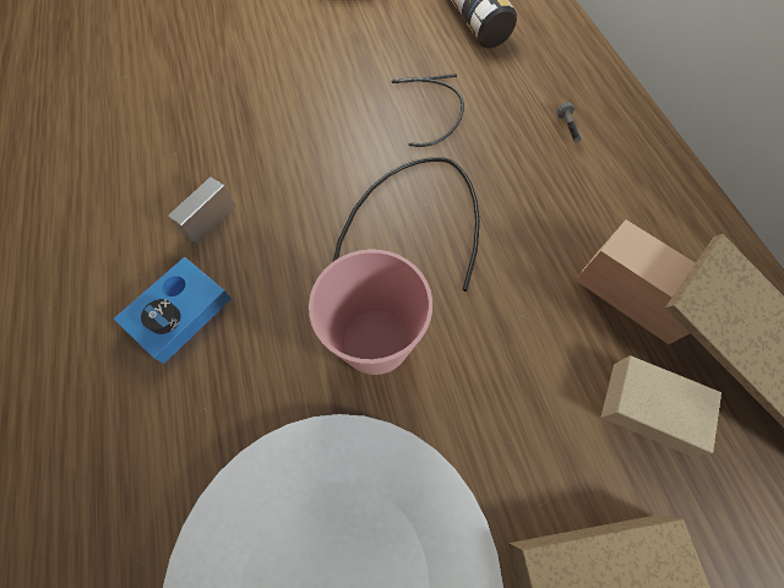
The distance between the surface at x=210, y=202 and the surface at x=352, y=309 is 7.1 in.
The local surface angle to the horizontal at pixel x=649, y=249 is 0°.
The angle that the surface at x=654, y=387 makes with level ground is 0°.
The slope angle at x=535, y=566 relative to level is 0°.
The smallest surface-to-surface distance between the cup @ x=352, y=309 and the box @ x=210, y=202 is 6.8 in.
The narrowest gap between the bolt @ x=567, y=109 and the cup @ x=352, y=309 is 11.2 in.
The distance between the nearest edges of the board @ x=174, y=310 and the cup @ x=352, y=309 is 4.4 in.
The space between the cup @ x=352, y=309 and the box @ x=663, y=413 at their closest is 6.6 in.
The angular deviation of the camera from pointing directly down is 24°.
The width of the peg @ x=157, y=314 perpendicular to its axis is 1.1 in.
